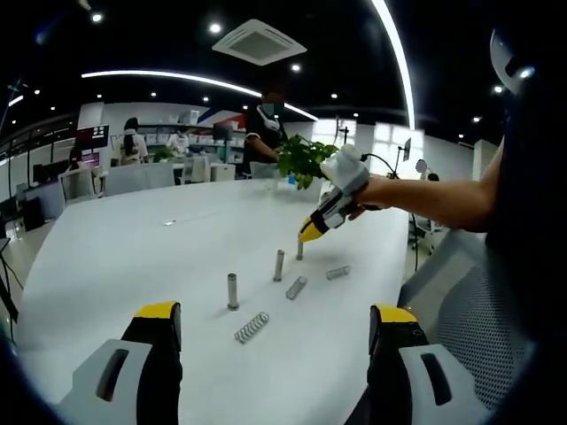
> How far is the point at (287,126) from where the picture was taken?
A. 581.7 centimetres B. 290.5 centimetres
A
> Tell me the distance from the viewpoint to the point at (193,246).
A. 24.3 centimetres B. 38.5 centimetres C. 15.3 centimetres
B
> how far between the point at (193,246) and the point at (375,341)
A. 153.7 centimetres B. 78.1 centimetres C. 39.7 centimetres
C
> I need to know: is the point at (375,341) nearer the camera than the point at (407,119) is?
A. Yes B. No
A
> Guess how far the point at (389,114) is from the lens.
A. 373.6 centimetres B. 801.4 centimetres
A
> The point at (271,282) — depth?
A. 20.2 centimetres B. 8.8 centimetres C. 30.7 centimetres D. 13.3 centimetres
C
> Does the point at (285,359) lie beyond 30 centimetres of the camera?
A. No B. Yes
A
